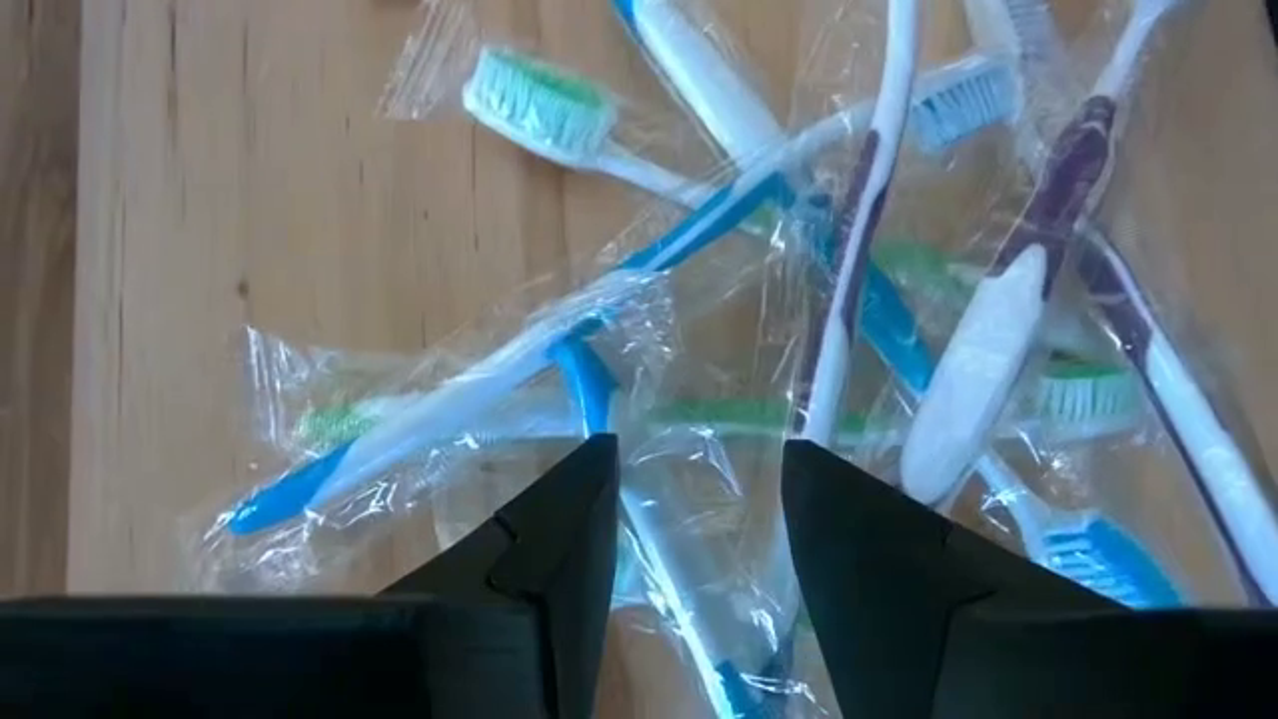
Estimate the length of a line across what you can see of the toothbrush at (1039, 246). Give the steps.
Real span ≈ 1.2 cm
Endpoints: (1011, 232), (1064, 258)
Span in the image = sqrt((1064 - 1011)^2 + (258 - 232)^2) = 59 px
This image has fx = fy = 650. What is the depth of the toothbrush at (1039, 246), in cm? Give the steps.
Distance from the camera = focal length * real span / span in the image = 650 * 1.2 / 59 = 13.2 cm
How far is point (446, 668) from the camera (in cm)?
3.8
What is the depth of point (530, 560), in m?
0.065
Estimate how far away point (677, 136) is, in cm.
15.1
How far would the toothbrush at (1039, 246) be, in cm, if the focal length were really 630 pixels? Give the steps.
Distance from the camera = focal length * real span / span in the image = 630 * 1.2 / 59 = 12.8 cm
